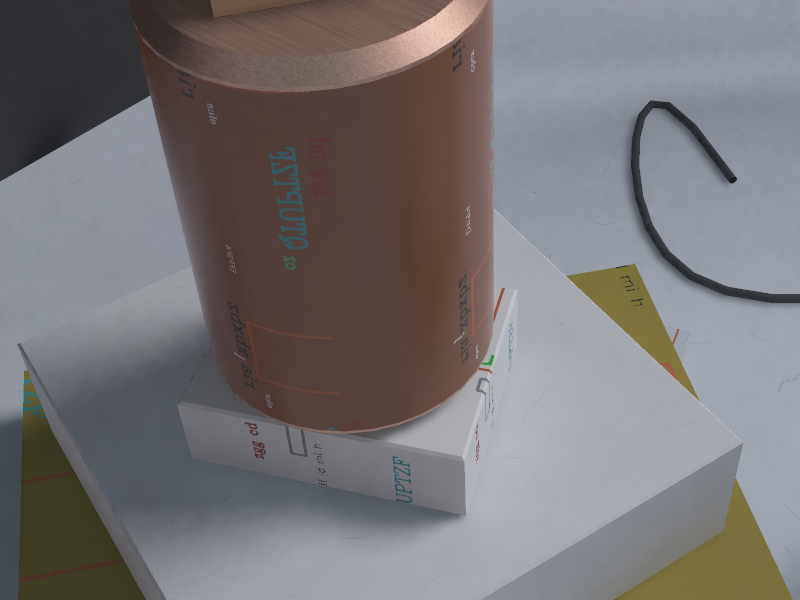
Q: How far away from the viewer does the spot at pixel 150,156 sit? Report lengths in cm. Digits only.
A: 53.1
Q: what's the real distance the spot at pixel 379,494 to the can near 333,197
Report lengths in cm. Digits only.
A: 10.1
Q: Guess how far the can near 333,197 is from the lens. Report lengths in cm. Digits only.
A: 25.0
